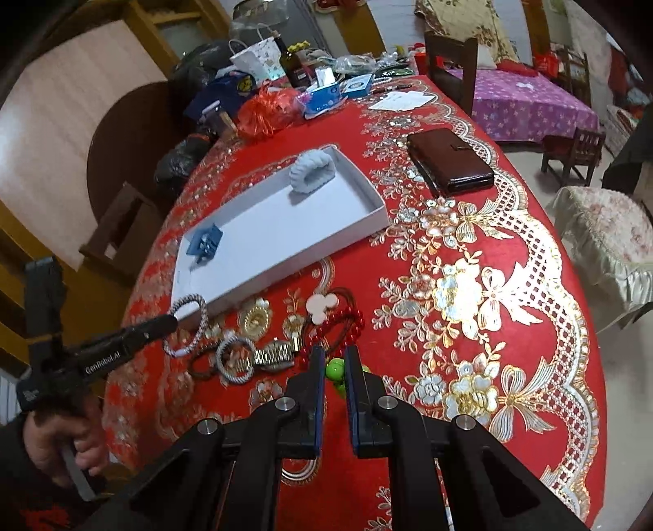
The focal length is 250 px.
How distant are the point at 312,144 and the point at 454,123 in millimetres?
312

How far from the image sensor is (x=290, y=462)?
201 millimetres

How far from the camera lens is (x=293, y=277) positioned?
31.4cm

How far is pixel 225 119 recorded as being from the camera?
26.84 inches

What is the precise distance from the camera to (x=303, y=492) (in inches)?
7.12

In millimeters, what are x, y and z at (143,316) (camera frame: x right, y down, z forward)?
(-391, 55, 424)

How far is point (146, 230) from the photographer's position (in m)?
0.85

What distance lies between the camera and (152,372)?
13.12 inches

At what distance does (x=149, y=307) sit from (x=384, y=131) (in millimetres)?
599

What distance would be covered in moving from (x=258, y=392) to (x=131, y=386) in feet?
1.03

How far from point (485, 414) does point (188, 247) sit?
19.00 inches

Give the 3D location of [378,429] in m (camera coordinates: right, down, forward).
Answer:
(0.015, 0.041, 0.066)

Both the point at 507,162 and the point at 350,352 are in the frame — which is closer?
the point at 350,352

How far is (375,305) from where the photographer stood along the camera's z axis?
0.25 metres

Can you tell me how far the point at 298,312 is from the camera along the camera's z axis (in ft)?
0.94

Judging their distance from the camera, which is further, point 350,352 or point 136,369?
point 136,369

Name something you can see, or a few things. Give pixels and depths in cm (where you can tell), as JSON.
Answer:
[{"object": "green bead bracelet", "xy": [335, 369]}, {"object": "brown wallet", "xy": [450, 163], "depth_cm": 29.0}]

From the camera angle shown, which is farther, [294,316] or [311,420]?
[294,316]
